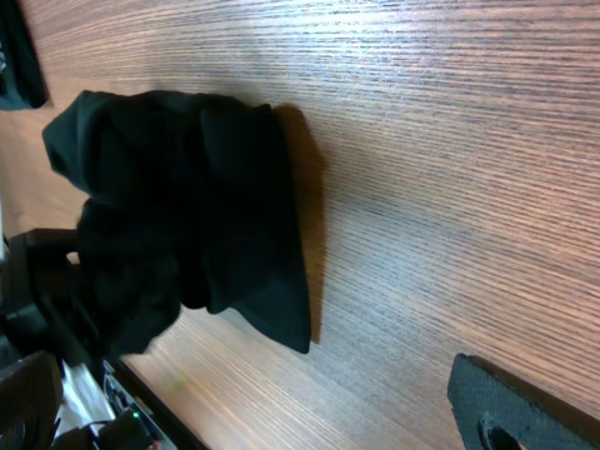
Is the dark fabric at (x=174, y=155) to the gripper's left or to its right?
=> left
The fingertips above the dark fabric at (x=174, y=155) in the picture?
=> no
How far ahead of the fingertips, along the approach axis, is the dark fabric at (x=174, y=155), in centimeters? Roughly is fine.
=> 15
